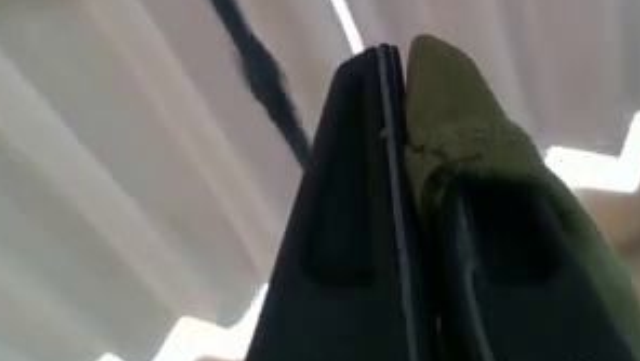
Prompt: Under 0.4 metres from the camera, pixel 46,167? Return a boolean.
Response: False

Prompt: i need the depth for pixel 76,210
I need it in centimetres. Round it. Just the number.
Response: 114

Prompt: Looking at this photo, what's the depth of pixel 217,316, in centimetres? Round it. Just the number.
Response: 142

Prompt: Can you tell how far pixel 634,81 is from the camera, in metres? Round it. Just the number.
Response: 1.19

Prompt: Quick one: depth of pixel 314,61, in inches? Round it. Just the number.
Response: 40

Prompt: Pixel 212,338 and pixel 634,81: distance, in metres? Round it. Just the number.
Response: 0.94

